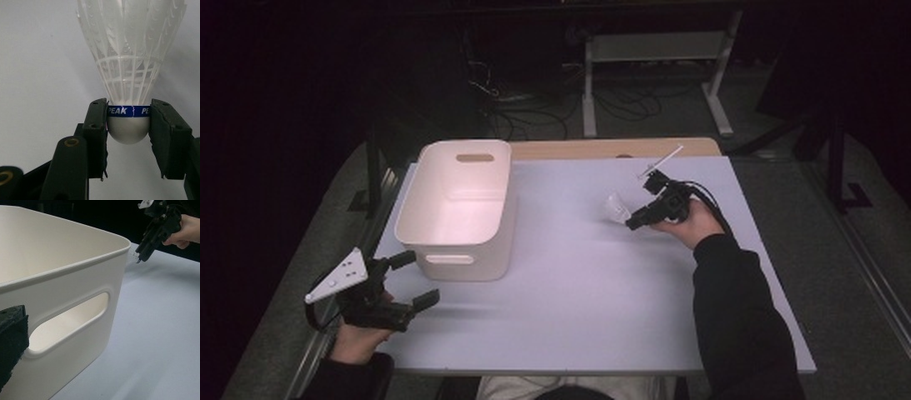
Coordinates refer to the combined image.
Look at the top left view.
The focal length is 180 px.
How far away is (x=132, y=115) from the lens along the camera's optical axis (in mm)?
80

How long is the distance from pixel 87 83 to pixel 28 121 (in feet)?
0.217

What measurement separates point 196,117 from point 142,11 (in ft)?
0.325

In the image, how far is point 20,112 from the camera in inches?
6.95

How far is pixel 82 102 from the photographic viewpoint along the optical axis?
0.528ft

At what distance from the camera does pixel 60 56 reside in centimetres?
18.1

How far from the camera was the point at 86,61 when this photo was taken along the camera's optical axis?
17.2 cm

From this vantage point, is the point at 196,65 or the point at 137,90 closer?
the point at 137,90

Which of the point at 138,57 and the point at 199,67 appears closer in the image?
the point at 138,57

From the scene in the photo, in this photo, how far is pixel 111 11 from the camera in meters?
0.068

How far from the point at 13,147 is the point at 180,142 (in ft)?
0.497

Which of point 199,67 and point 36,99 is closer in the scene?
point 199,67

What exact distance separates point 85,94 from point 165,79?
0.070m

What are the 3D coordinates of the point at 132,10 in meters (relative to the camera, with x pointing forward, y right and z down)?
(0.066, 0.012, -0.033)

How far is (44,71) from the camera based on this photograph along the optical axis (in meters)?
0.182

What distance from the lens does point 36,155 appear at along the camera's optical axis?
0.160 meters

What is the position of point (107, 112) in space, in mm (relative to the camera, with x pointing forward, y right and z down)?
(87, 4, 6)
